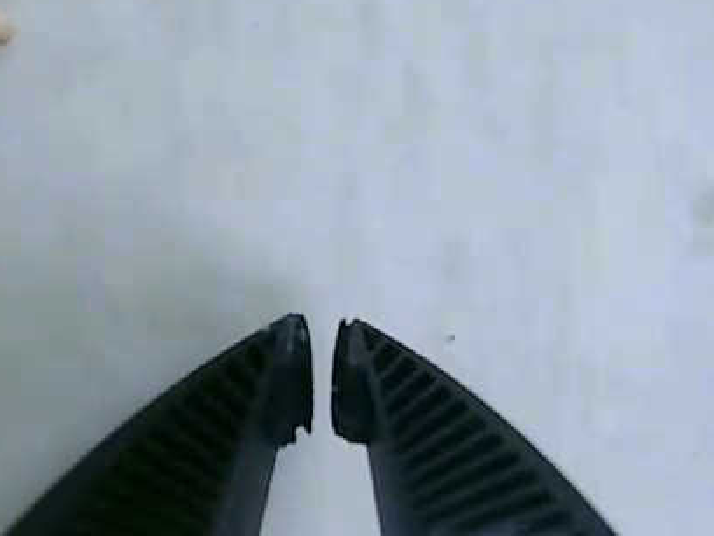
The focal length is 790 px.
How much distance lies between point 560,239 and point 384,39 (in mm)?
49

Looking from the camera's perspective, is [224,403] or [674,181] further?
[674,181]

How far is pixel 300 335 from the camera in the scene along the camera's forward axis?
123mm

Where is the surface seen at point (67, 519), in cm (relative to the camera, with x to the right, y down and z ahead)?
(-3.2, 2.7, 8.8)

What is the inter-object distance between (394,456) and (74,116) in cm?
7.8

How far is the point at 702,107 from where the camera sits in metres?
0.15

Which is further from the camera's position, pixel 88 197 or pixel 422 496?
pixel 88 197

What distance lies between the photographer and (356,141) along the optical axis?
14.0 centimetres

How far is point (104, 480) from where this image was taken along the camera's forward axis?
0.09 m

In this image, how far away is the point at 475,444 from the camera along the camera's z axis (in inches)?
3.99

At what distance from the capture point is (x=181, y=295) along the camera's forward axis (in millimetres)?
135

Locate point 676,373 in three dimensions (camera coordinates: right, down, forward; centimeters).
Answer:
(6.0, 2.0, 15.1)

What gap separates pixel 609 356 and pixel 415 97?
2.36 inches

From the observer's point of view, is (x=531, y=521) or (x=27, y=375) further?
(x=27, y=375)

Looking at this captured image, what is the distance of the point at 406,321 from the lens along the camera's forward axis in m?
0.14

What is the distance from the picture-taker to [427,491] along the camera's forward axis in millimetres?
94

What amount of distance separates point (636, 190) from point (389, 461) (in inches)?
3.12

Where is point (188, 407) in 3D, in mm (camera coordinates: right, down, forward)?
(-23, 19, 107)

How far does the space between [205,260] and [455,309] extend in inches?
1.79

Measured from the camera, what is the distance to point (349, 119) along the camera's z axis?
140 millimetres
